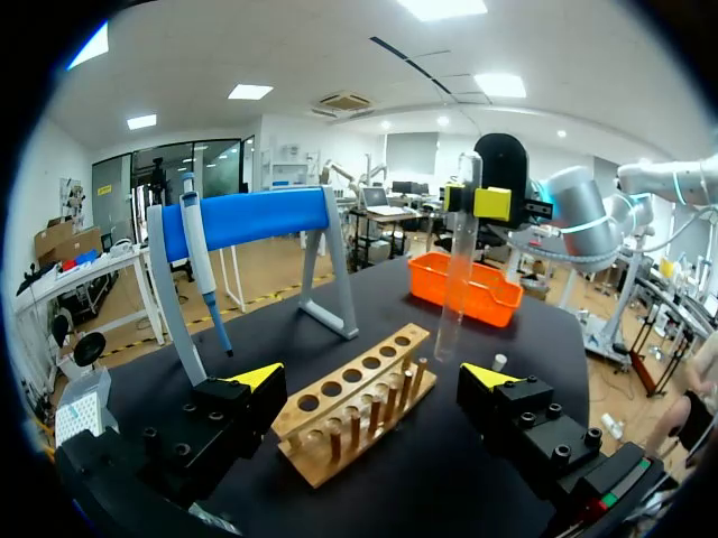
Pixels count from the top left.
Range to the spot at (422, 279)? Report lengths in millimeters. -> 585 millimeters
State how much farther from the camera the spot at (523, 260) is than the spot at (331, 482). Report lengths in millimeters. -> 3131 millimeters
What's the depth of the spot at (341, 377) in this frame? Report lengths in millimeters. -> 241 millimeters
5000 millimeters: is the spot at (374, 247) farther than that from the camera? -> no
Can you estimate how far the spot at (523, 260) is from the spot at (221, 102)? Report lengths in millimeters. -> 5684 millimeters
